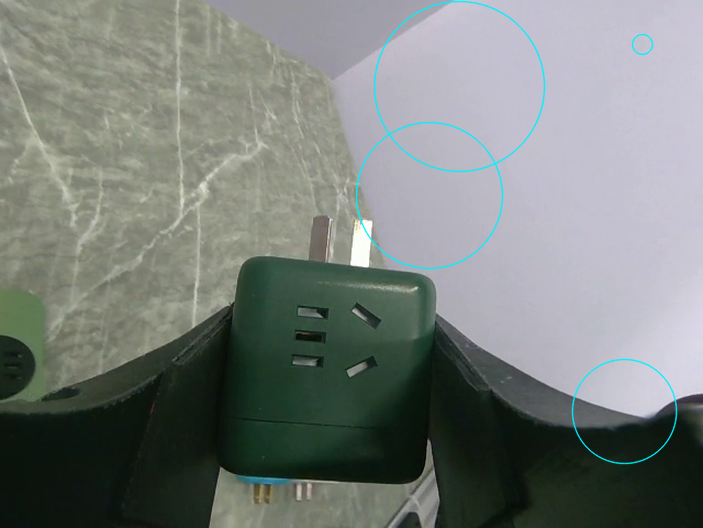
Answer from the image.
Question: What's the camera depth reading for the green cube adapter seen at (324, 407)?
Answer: Roughly 109 millimeters

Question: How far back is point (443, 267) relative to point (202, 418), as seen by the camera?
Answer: Roughly 623 millimeters

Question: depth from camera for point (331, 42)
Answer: Roughly 721 millimeters

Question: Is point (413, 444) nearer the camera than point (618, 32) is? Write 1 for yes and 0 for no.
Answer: 1

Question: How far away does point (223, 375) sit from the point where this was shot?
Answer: Roughly 119 millimeters

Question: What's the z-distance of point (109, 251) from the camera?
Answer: Roughly 345 millimeters

